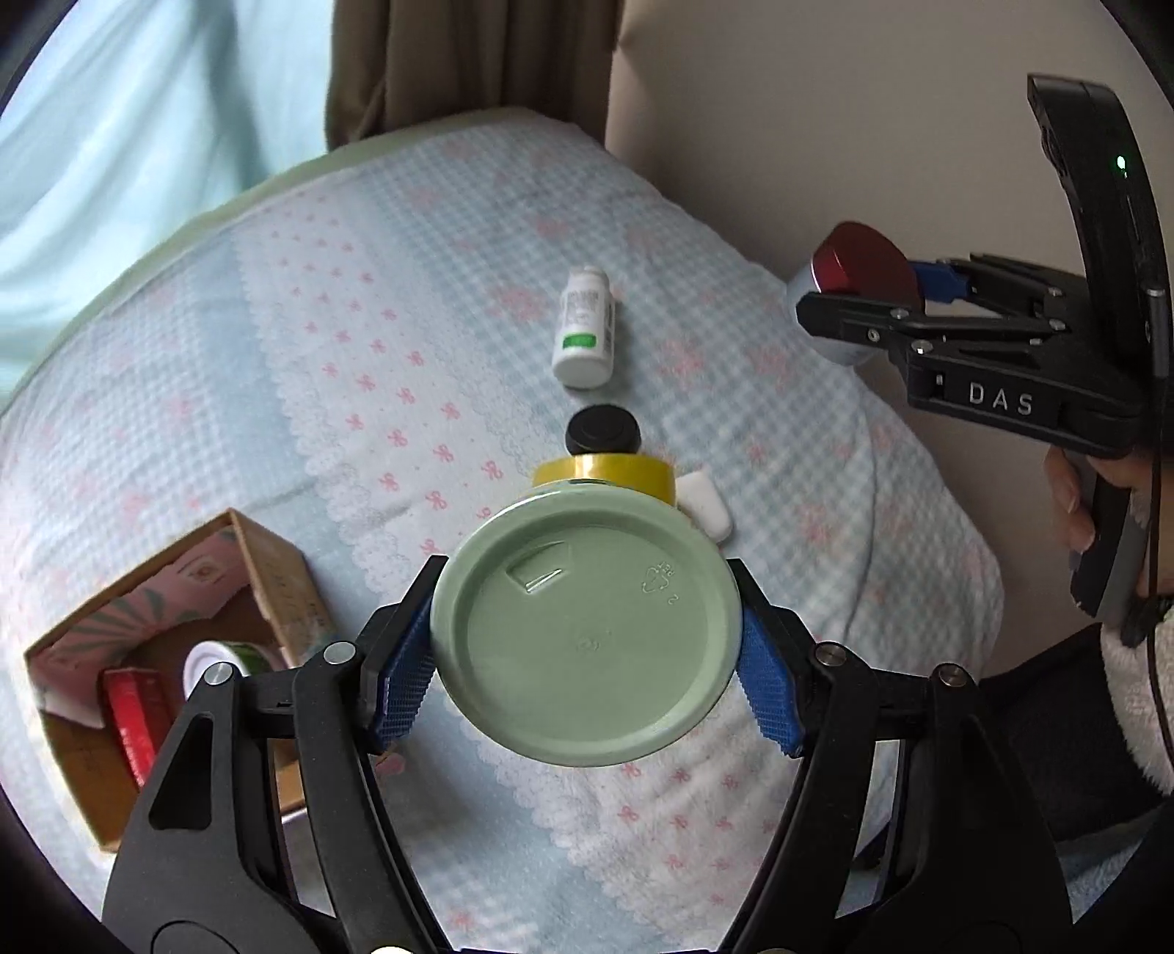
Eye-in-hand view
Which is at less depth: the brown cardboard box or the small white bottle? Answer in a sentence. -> Comparing how far the brown cardboard box and the small white bottle are from the camera, the nearer is the brown cardboard box.
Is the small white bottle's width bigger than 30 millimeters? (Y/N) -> Y.
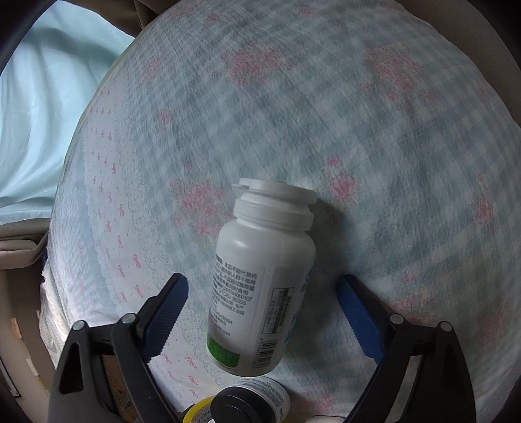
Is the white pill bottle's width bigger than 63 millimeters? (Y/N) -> N.
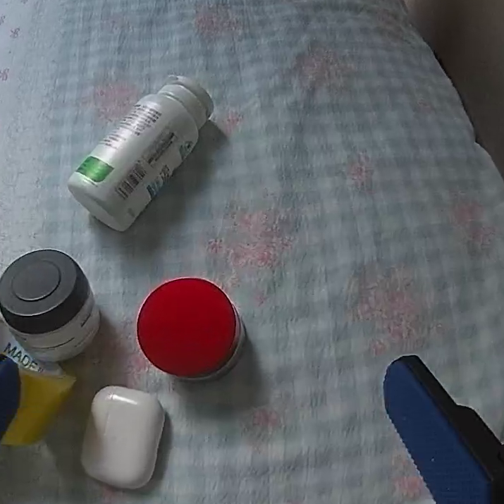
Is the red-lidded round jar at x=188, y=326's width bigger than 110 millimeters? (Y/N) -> N.
